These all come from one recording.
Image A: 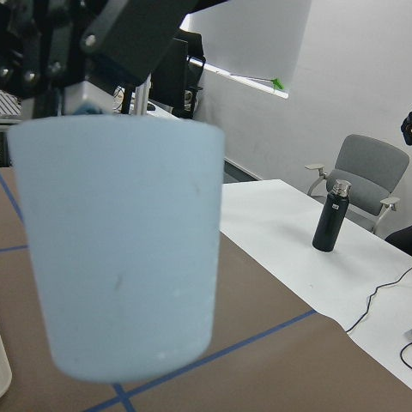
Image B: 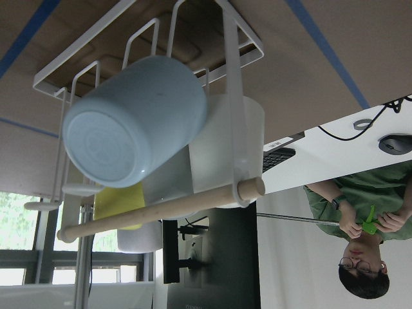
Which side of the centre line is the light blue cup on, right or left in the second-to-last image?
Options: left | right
left
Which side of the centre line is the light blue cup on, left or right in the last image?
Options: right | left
left
